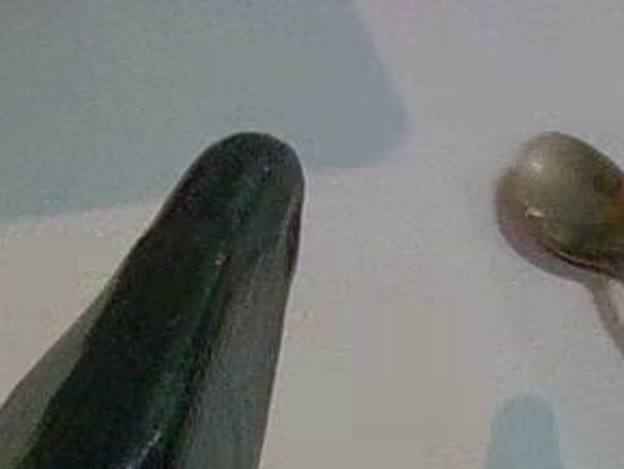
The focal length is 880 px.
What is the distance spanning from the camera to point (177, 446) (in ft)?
0.210

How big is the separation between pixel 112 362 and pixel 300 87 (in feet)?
1.029

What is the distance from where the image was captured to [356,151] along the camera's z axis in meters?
0.324

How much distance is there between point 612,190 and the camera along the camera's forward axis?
27.2cm

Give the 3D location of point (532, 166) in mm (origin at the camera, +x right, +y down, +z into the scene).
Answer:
(74, -23, 289)

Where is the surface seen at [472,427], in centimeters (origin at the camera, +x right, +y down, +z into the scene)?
(3.9, 4.6, 21.6)

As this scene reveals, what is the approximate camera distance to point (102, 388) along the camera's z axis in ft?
0.216

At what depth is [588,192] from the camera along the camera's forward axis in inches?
10.71

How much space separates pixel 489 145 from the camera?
1.035 ft

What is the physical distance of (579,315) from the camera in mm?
241

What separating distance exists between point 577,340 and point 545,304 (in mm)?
17

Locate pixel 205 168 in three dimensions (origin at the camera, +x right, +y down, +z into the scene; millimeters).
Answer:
(-11, -7, 94)

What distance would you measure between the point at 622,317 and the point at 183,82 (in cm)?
22.3

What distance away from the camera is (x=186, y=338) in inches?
2.72

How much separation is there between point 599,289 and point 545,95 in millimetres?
117

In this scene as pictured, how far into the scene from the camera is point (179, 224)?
0.271ft
